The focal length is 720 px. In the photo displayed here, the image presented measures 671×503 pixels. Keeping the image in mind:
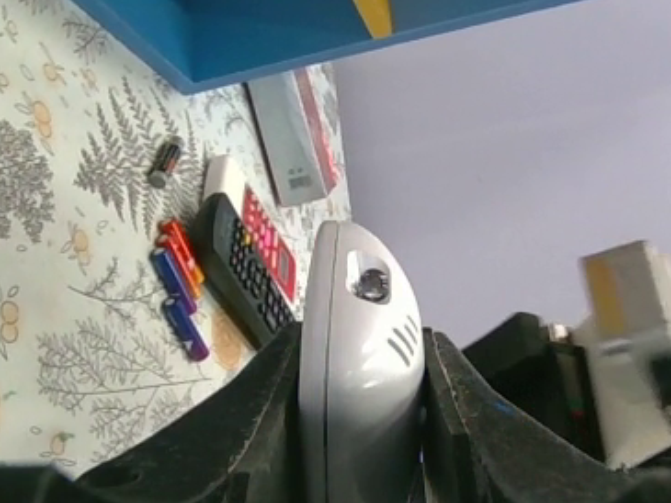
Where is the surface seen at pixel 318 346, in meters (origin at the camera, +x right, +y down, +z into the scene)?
(-0.002, 0.014, 0.106)

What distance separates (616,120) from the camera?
832 mm

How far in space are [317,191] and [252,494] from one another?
528mm

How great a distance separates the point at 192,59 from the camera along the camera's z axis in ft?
1.53

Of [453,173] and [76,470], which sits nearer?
[76,470]

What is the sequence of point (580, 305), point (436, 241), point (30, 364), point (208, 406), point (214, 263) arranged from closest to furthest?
1. point (208, 406)
2. point (30, 364)
3. point (214, 263)
4. point (580, 305)
5. point (436, 241)

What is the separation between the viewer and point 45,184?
323 millimetres

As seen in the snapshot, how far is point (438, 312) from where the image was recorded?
0.86 meters

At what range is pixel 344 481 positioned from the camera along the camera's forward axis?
110mm

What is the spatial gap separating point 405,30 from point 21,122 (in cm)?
22.2

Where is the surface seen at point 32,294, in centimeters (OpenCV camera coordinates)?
(-12.4, 1.8, 30.2)

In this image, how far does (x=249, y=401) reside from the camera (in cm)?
10.2

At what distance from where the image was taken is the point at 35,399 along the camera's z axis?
0.958 ft

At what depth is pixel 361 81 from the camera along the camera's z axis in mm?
940

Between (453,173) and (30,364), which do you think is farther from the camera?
(453,173)

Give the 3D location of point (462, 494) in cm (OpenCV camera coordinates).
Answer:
(1.3, 2.5, 7.4)

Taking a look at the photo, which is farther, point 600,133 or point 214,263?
point 600,133

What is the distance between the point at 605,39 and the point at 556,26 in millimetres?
62

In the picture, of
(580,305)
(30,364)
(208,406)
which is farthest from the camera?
(580,305)

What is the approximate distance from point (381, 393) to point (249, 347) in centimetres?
40.5

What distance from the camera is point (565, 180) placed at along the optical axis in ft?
2.75

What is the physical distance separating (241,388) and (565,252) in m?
0.77

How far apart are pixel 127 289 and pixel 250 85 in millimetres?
264
